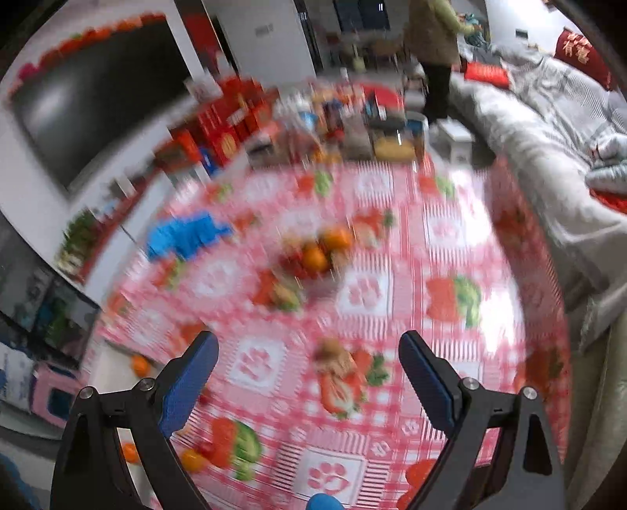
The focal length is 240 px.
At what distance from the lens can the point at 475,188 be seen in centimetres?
37.9

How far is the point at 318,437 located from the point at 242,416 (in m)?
0.102

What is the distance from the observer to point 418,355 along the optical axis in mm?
89

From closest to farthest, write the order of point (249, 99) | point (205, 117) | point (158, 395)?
point (158, 395) < point (205, 117) < point (249, 99)

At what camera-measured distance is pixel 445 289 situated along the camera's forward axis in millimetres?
294

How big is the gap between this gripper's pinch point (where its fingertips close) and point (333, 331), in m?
0.182

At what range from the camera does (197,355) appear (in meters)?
0.089

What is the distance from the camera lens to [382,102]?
965 millimetres

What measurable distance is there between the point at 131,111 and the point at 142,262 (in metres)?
2.036

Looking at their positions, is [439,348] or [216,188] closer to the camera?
[439,348]

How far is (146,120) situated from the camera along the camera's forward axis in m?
1.566

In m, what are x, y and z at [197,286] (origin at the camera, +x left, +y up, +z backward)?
(0.198, -0.033, -0.404)

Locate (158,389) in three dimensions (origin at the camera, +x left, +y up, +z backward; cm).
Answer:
(5.2, -4.2, -6.5)

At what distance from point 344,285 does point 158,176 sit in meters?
1.958

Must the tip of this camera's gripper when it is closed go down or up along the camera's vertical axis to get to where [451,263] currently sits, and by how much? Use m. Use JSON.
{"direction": "up", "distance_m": 0.043}

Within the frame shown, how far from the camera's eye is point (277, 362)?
0.969 feet

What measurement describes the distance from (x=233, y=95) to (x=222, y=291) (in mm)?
2420

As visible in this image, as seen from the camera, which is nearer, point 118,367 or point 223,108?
point 118,367

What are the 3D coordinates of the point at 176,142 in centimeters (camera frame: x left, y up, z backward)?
(97.2, 93.5, -141.9)

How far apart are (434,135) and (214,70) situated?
9.001 feet

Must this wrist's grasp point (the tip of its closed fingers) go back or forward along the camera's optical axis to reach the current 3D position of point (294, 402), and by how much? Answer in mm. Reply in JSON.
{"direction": "forward", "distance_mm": 131}

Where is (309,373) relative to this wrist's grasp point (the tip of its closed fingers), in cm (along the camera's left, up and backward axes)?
(-0.2, -9.3, -14.9)

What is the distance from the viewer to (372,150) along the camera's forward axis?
557mm

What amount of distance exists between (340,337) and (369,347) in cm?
3.9

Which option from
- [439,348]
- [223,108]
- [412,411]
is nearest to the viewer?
[412,411]

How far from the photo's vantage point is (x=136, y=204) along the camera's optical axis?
144.5 cm

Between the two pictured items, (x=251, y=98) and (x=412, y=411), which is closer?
(x=412, y=411)
